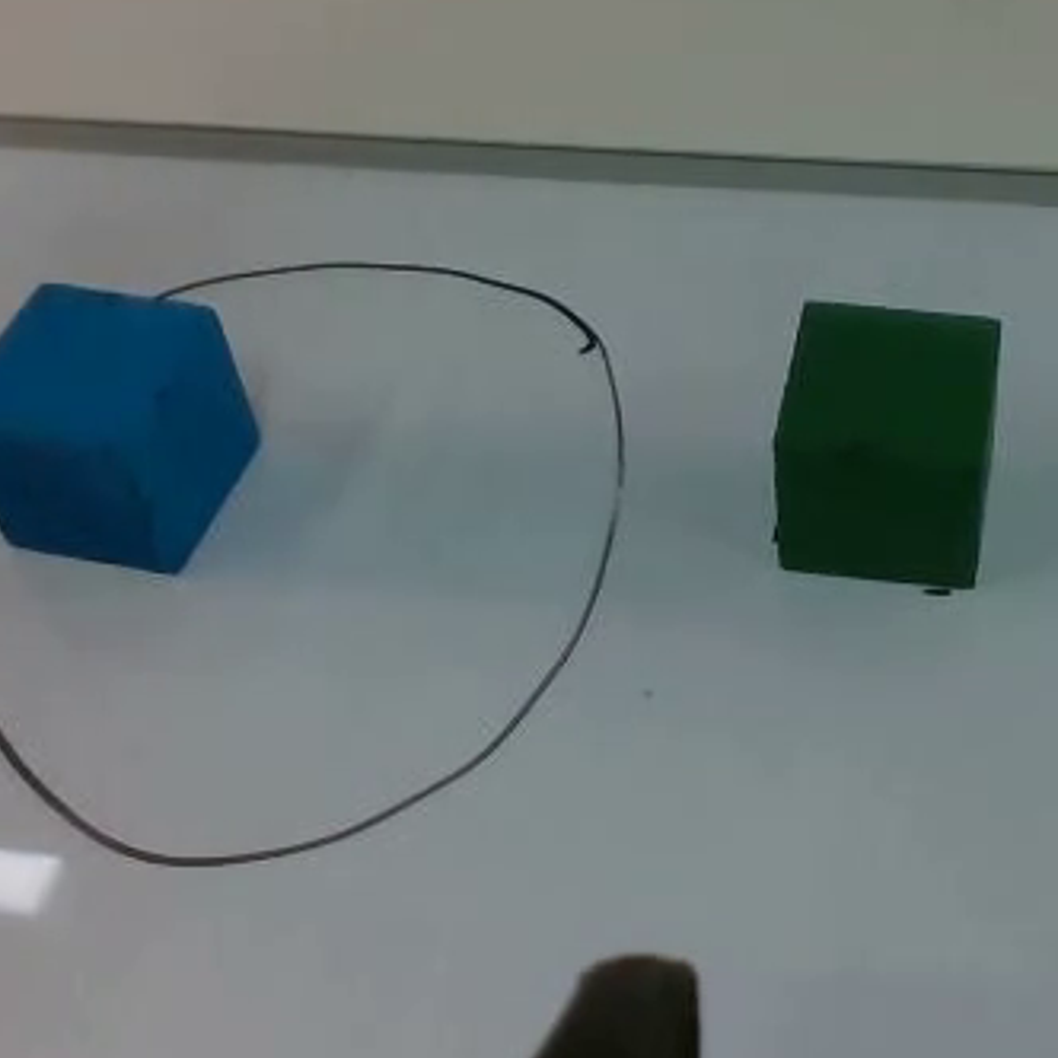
Compared with the green cube at column 887, row 425, is the blue cube at column 100, row 425 further right or left in the photo? Answer: left
To bring the blue cube at column 100, row 425 to the whiteboard at column 922, row 823, is the motion to the right or to the left in the image? Answer: right
Assuming the whiteboard at column 922, row 823 stays put, should the green cube at column 887, row 425 be carried down or up in the picture to reach it? Answer: down
Is the green cube at column 887, row 425 narrower than 20 millimetres or not? Answer yes or no. Answer: no
Image-space vertical direction needed to move the whiteboard at column 922, row 823 onto the blue cube at column 100, row 425: up or down? Answer: up
